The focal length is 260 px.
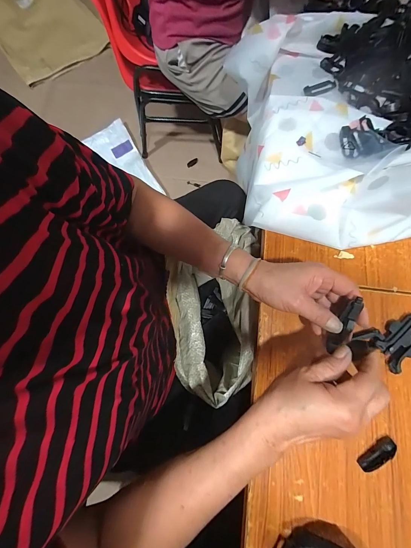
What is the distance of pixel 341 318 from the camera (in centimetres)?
31.1

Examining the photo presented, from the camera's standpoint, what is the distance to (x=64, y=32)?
1.222m

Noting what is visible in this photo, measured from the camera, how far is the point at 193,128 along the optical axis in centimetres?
112.6

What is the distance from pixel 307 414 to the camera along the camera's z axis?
25.0cm

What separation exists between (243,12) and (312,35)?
0.866 ft

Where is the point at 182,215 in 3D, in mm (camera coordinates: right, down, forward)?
(-33, -84, 363)

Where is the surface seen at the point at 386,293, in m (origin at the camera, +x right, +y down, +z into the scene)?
(0.275, 0.027, 0.404)

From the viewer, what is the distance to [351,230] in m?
0.395

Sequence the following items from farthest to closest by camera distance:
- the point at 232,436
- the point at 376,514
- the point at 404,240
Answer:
1. the point at 404,240
2. the point at 376,514
3. the point at 232,436

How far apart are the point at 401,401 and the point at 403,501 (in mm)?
114

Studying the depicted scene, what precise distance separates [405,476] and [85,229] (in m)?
0.503

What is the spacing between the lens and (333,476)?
0.359 metres

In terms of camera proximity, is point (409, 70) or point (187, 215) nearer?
point (187, 215)

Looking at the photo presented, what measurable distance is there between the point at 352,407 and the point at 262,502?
211mm

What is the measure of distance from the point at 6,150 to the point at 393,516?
56.8 cm

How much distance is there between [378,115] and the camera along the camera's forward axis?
1.492 feet

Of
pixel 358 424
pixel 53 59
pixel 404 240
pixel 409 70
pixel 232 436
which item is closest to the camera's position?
pixel 358 424

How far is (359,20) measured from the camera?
466 mm

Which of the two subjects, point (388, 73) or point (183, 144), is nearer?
point (388, 73)

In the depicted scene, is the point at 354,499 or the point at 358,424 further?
the point at 354,499

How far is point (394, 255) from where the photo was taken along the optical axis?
1.363ft

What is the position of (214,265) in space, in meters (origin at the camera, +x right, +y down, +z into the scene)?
(0.012, -0.013, 0.347)

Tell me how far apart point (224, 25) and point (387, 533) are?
95.4 centimetres
